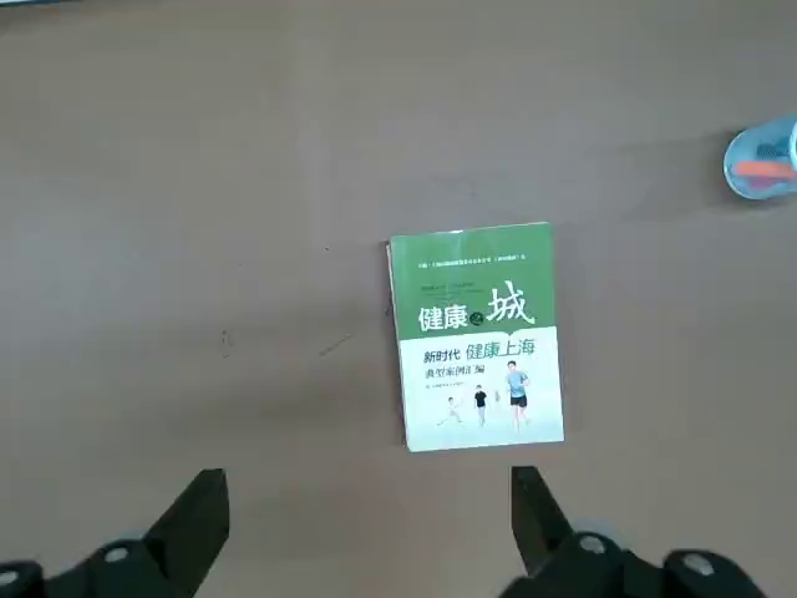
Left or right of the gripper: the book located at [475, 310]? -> Right
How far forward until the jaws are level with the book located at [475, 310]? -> About 0.370 metres
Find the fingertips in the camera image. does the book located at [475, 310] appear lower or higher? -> Higher
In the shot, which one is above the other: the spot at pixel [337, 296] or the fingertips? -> The spot at pixel [337, 296]
